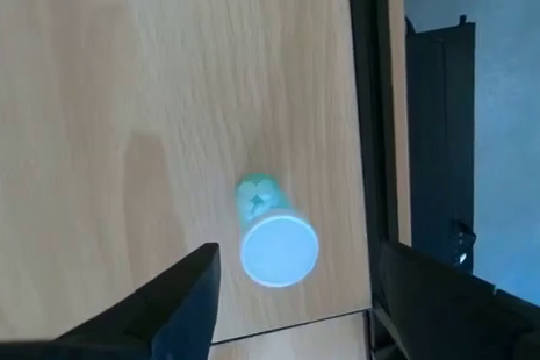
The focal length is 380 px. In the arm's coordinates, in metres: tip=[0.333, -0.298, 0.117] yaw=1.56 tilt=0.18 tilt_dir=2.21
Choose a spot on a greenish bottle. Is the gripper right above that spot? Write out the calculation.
Greenish bottle: pixel (275, 238)
Going straight down, the gripper lands at: (288, 245)
Offset right in the image ≈ -0.004 m
Offset up in the image ≈ 0.003 m
Image right, in the arm's axes = (cos(yaw), sin(yaw)) = (cos(1.56), sin(1.56)) = (0.011, 1.000)
Image up, in the arm's axes = (-sin(yaw), cos(yaw)) = (-1.000, 0.011)
Move = offset right × image right + offset up × image up = -0.004 × (0.011, 1.000) + 0.003 × (-1.000, 0.011) = (-0.003, -0.004) m
Goal = tip + move = (0.333, -0.298) + (-0.003, -0.004) = (0.330, -0.302) m
Distance to move = √((-0.003)² + (-0.004)²) = 0.005 m
Lined up (within 0.02 m)? 0.005 < 0.02, so yes
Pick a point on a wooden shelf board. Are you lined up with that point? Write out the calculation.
Wooden shelf board: pixel (66, 130)
Going straight down, the gripper lands at: (288, 245)
Offset right in the image ≈ -0.084 m
Offset up in the image ≈ 0.033 m
Image right, in the arm's axes = (cos(yaw), sin(yaw)) = (cos(1.56), sin(1.56)) = (0.011, 1.000)
Image up, in the arm's axes = (-sin(yaw), cos(yaw)) = (-1.000, 0.011)
Move = offset right × image right + offset up × image up = -0.084 × (0.011, 1.000) + 0.033 × (-1.000, 0.011) = (-0.034, -0.084) m
Goal = tip + move = (0.333, -0.298) + (-0.034, -0.084) = (0.299, -0.382) m
Distance to move = √((-0.034)² + (-0.084)²) = 0.091 m
Lined up (within 0.02 m)? 0.091 ≥ 0.02, so no
